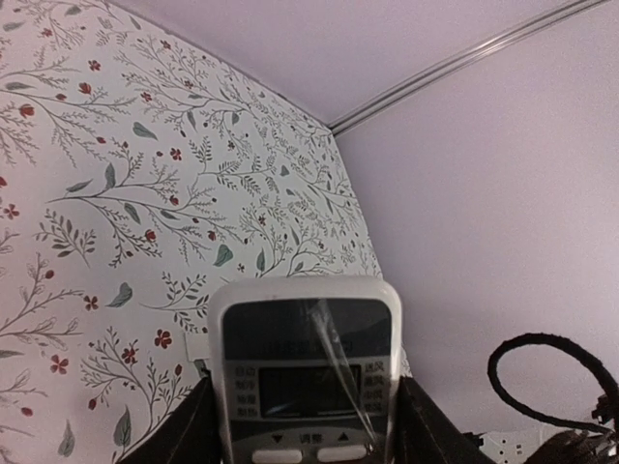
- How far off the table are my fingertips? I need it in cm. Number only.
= 18.4
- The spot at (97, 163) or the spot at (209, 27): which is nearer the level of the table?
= spot at (97, 163)
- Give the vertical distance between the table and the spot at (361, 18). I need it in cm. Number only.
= 22.5
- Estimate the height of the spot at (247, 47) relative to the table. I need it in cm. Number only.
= 3.6
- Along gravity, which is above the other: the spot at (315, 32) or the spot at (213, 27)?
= spot at (315, 32)
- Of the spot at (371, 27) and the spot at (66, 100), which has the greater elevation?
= spot at (371, 27)
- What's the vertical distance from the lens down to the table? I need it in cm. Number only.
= 24.9
